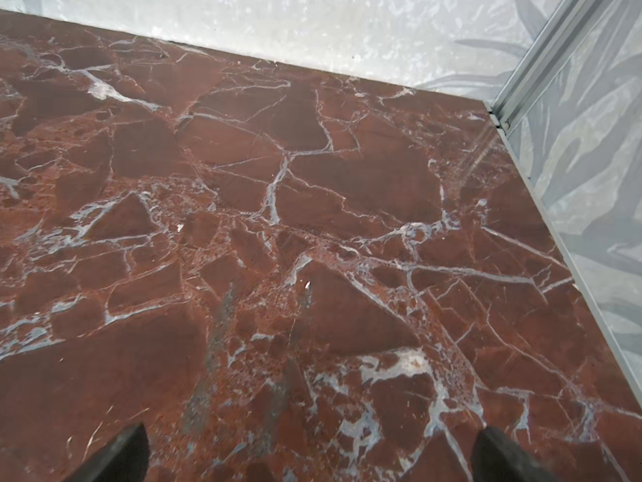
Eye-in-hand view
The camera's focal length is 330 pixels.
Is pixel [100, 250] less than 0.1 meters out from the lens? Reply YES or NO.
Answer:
NO.
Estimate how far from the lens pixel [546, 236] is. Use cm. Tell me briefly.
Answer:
The range from the camera to pixel [546, 236] is 33.3 centimeters.
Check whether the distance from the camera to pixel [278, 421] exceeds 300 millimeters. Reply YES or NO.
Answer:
NO.
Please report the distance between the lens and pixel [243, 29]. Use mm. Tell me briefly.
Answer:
From where the picture was taken, pixel [243, 29] is about 405 millimeters away.
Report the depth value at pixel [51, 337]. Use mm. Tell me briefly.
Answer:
Pixel [51, 337] has a depth from the camera of 182 millimeters.
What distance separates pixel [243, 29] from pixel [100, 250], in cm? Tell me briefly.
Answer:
Between pixel [243, 29] and pixel [100, 250], the distance is 31.5 centimeters.
